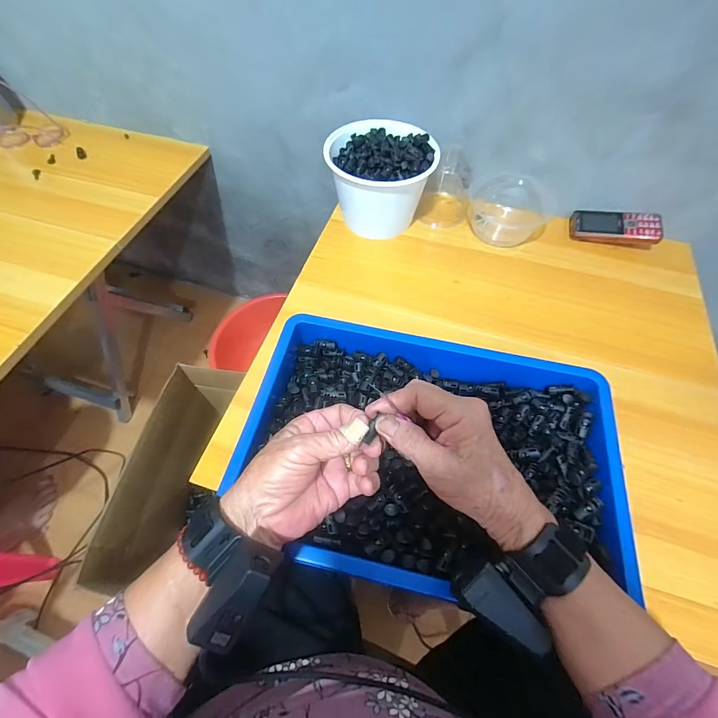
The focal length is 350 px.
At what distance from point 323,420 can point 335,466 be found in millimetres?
42

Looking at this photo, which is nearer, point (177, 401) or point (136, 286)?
point (177, 401)

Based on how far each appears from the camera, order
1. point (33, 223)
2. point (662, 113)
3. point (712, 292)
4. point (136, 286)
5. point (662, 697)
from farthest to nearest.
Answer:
point (136, 286)
point (712, 292)
point (33, 223)
point (662, 113)
point (662, 697)

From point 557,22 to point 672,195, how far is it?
1.072 feet

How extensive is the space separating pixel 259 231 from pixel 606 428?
83.2 cm

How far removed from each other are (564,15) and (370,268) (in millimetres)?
380

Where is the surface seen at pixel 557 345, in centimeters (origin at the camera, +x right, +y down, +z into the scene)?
(28.1, -1.9, 49.1)

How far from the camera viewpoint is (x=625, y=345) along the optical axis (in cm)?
48.6

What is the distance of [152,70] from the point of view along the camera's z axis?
618 mm

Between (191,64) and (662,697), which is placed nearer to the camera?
(662,697)

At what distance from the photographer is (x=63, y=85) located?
712 mm

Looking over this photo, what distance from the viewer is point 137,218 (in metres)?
0.602

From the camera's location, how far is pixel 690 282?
546 mm

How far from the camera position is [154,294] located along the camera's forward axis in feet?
3.993

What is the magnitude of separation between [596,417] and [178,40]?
824 mm

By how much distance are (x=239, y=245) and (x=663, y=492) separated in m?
0.982

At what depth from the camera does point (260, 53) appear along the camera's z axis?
1.827 ft

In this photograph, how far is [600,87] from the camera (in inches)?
18.24

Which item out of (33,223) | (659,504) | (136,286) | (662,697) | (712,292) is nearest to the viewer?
(662,697)

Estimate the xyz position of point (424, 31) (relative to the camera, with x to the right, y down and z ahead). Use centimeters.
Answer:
(8.9, -44.6, 47.4)

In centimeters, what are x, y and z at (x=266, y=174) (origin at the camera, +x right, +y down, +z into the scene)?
(-19.5, -39.2, 73.7)

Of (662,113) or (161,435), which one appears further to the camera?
(161,435)

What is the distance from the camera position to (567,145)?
530 mm
